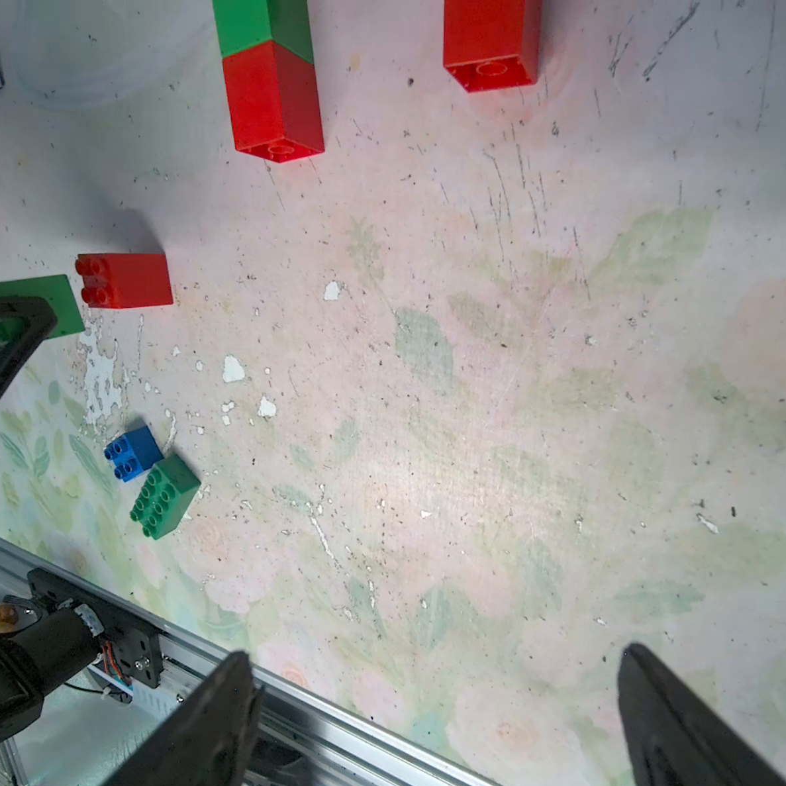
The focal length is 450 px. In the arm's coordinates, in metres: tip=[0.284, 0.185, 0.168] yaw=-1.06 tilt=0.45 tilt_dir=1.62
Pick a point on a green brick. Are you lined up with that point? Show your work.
Green brick: pixel (276, 26)
Going straight down, the gripper lands at: (550, 436)
Gap right in the image ≈ -0.134 m
Gap up in the image ≈ 0.182 m
Image right, in the arm's axes = (cos(yaw), sin(yaw)) = (cos(-1.06), sin(-1.06)) = (0.489, -0.872)
Image up, in the arm's axes = (-sin(yaw), cos(yaw)) = (0.872, 0.489)
Move = gap right × image right + gap up × image up = -0.134 × (0.489, -0.872) + 0.182 × (0.872, 0.489) = (0.093, 0.206) m
Target = tip + move = (0.284, 0.185) + (0.093, 0.206) = (0.377, 0.391) m
Length of the move = √(0.093² + 0.206²) = 0.226 m
Lined up (within 0.02 m)? 0.226 ≥ 0.02, so no
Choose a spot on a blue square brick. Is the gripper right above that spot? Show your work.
Blue square brick: pixel (135, 453)
Going straight down, the gripper lands at: (550, 436)
Gap right in the image ≈ -0.314 m
Gap up in the image ≈ -0.050 m
Image right, in the arm's axes = (cos(yaw), sin(yaw)) = (cos(-1.06), sin(-1.06)) = (0.489, -0.872)
Image up, in the arm's axes = (-sin(yaw), cos(yaw)) = (0.872, 0.489)
Move = gap right × image right + gap up × image up = -0.314 × (0.489, -0.872) + (-0.050) × (0.872, 0.489) = (-0.197, 0.249) m
Target = tip + move = (0.284, 0.185) + (-0.197, 0.249) = (0.087, 0.434) m
Length of the move = √((-0.197)² + 0.249²) = 0.318 m
Lined up (within 0.02 m)? 0.318 ≥ 0.02, so no
